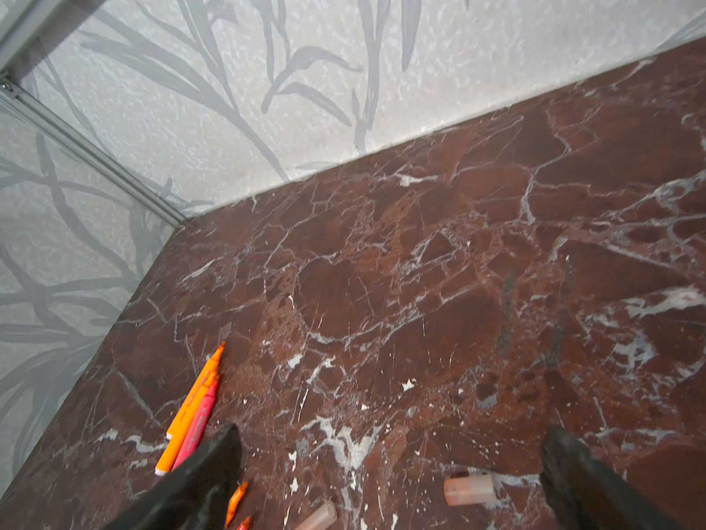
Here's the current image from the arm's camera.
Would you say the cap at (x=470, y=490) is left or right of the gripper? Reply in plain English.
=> It's right for the cap at (x=470, y=490).
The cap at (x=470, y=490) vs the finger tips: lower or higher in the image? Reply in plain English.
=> The cap at (x=470, y=490) is lower in the image.
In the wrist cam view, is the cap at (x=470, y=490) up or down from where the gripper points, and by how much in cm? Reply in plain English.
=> Around 14.9 cm down, I think.
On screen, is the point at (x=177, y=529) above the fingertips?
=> No.
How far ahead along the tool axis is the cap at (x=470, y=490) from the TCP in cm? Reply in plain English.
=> 6.4 cm from the fingertips.
